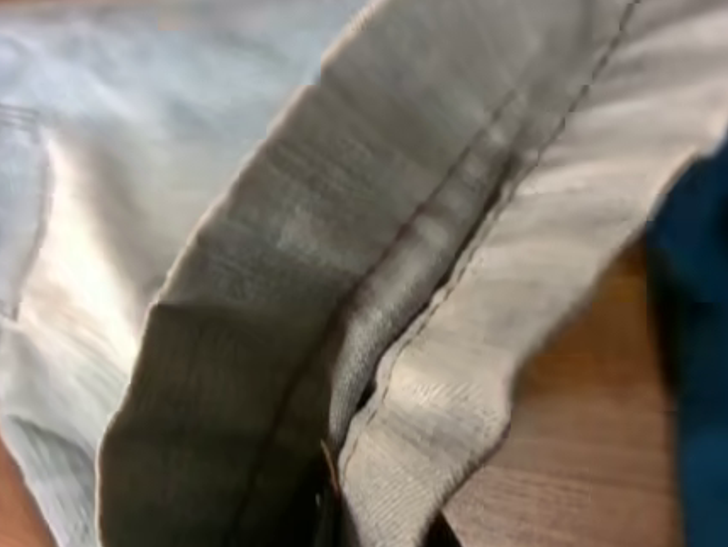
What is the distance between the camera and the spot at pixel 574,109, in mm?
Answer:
141 millimetres
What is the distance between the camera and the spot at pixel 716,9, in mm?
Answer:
124 millimetres
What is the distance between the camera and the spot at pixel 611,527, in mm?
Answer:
157 millimetres
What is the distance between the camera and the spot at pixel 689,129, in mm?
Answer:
128 millimetres
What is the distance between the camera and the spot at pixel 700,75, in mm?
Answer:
127 millimetres
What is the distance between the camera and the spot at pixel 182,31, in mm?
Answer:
231 millimetres
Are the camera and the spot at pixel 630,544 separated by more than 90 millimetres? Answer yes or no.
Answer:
yes
